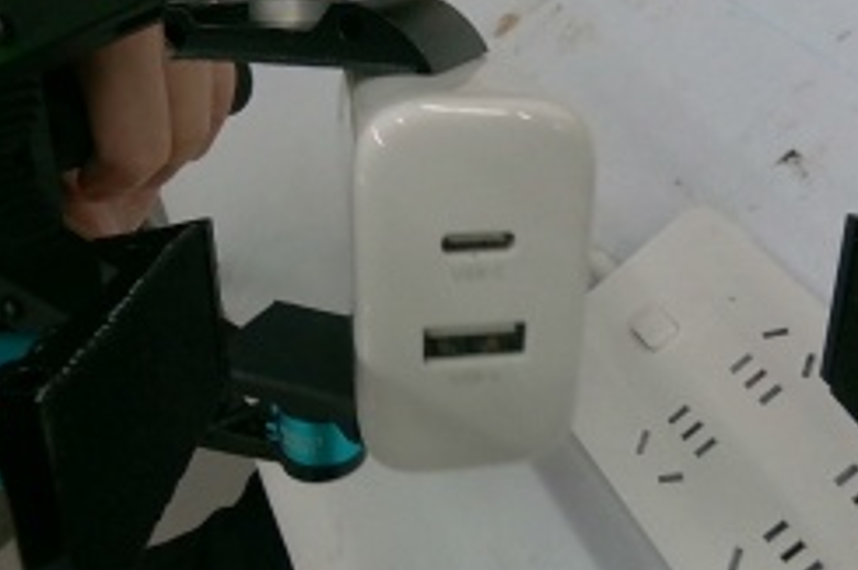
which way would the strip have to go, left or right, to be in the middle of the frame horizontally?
Left.
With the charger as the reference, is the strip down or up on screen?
Down.
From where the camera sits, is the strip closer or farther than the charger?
Farther.
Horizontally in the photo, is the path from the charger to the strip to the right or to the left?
Right.
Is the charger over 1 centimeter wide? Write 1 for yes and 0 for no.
1
